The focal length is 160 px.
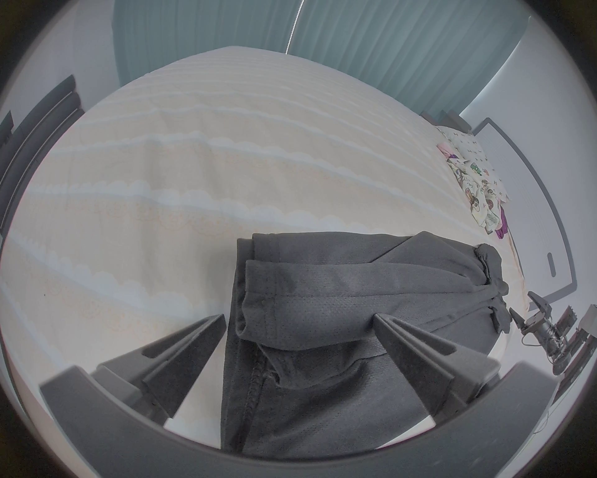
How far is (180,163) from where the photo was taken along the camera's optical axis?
0.119 meters

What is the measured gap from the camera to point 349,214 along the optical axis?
0.150 metres

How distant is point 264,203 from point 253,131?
104 mm

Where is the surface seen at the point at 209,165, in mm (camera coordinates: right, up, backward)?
(-80, 66, -127)

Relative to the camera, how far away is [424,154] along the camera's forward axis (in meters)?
0.339

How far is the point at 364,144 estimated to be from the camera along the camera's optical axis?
228 millimetres

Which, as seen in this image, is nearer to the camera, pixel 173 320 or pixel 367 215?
pixel 173 320

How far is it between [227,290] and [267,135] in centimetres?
16.9

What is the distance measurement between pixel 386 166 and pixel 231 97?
0.875 ft

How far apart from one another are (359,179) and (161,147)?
224 mm

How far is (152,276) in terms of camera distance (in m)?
0.081

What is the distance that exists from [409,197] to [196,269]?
0.265 metres

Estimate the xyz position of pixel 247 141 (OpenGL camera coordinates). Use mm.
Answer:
(-54, 104, -152)

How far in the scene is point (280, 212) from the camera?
129 millimetres

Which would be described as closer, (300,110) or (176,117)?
(176,117)

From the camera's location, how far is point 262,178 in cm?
13.8

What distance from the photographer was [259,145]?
6.08 inches

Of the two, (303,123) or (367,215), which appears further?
(303,123)

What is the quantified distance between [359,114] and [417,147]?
0.193 m

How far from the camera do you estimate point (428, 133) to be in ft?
1.852

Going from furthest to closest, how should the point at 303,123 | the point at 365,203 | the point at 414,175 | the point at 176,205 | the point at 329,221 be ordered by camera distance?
the point at 414,175 > the point at 303,123 > the point at 365,203 > the point at 329,221 > the point at 176,205

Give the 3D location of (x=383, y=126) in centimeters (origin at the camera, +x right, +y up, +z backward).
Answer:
(21.1, 27.4, -31.6)

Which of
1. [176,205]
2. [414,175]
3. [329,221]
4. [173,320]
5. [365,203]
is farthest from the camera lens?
[414,175]
